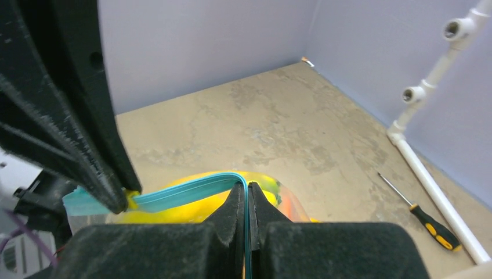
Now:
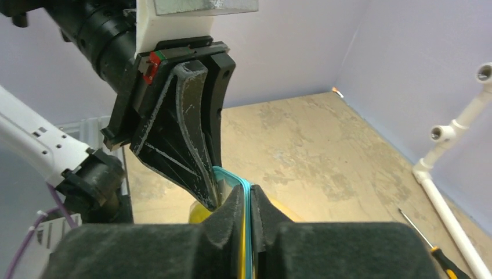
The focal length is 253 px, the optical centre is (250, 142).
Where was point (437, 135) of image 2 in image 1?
[408, 97]
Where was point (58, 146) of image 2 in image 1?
[3, 165]
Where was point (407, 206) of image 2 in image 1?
[385, 168]
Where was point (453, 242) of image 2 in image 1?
[429, 196]
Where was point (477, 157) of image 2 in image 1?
[446, 114]
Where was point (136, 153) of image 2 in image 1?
moved
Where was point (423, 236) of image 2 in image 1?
[402, 195]
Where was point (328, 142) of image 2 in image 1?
[304, 115]
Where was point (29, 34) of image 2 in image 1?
out of view
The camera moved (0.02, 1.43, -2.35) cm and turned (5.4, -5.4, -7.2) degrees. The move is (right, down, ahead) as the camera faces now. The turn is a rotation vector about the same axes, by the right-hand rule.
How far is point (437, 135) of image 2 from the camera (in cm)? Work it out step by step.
In image 1: (408, 97)
Lens distortion: small
Without the rotation = (408, 97) rotated by (-5.4, 5.4, 7.2) degrees = (445, 142)
Disparity in x = 445 - 437 = 8 px, too small to triangulate
Estimated depth ≈ 56.2 cm
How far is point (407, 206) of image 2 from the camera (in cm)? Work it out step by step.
In image 1: (385, 168)
Lens distortion: small
Without the rotation = (385, 168) rotated by (-5.4, 5.4, 7.2) degrees = (414, 214)
Disparity in y = 214 - 206 = 8 px, too small to triangulate
Estimated depth ≈ 58.5 cm
